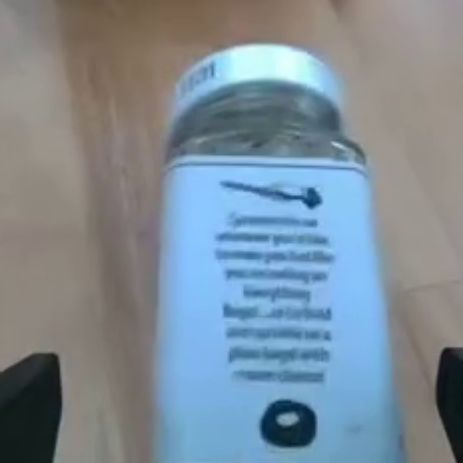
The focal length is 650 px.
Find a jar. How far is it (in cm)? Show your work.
Position in the image: (280, 320)
Edge pixels: (156, 320), (385, 308)
Apparent span = sqrt((385 - 156)^2 + (320 - 308)^2) = 229 px
Physical span ≈ 4.1 cm
Distance = focal length * physical span / apparent span = 650 * 4.1 / 229 = 11.6 cm
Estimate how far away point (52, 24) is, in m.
0.215
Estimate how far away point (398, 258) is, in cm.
16.9
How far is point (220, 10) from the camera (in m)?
0.220
